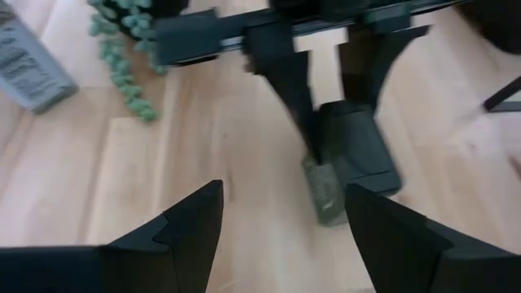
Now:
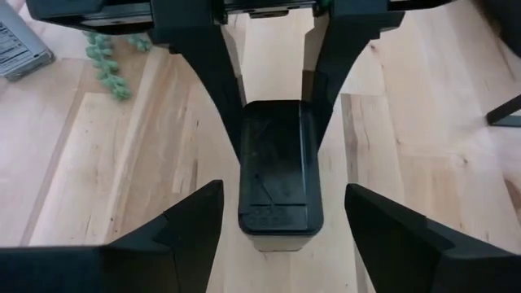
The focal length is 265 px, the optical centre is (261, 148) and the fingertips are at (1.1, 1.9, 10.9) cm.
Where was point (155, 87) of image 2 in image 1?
[179, 106]
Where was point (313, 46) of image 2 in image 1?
[354, 54]
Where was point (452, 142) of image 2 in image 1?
[457, 130]
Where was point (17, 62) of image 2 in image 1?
[46, 95]
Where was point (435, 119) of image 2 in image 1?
[439, 111]
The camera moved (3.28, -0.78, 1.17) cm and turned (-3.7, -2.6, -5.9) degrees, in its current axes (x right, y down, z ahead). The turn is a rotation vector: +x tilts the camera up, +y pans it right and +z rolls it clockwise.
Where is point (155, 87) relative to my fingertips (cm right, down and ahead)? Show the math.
In image 1: (179, 106)
Lens distortion: small
Without the rotation = (179, 106) rotated by (3.7, 2.6, 5.9) degrees = (197, 81)
Disparity in x = 197 - 155 = 42 px
Pixels from centre = 197 - 261 = -64 px
Depth = (focal length · move right - pixels from centre · move ahead) / disparity = (265 · 3.28 - (-64) · 1.17) / 42 = (869.2 - (-74.88)) / 42 = 944.08 / 42 = 22.5 cm
Right of the camera = (x - centre x) · depth / focal length = (155 - 261) · 22.5 / 265 = -9.0 cm
Down from the camera = (y - centre y) · depth / focal length = (87 - 148) · 22.5 / 265 = -5.2 cm
Offset = (right, down, depth) - fingertips = (-9.0, -5.2, 22.5) - (1.1, 1.9, 10.9) = (-10.1, -7.1, 11.6) cm
Would closing now pinch that exact spot? no
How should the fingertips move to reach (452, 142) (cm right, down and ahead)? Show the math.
In image 1: (457, 130)
Lens distortion: small
Without the rotation = (457, 130) rotated by (3.7, 2.6, 5.9) degrees = (479, 134)
Disparity in x = 479 - 452 = 27 px
Pixels from centre = 479 - 261 = 218 px
Depth = (focal length · move right - pixels from centre · move ahead) / disparity = (265 · 3.28 - 218 · 1.17) / 27 = (869.2 - 255.06) / 27 = 614.14 / 27 = 22.7 cm
Right of the camera = (x - centre x) · depth / focal length = (452 - 261) · 22.7 / 265 = 16.4 cm
Down from the camera = (y - centre y) · depth / focal length = (142 - 148) · 22.7 / 265 = -0.5 cm
Offset = (right, down, depth) - fingertips = (16.4, -0.5, 22.7) - (1.1, 1.9, 10.9) = (15.3, -2.4, 11.8) cm
Would closing now pinch that exact spot? no
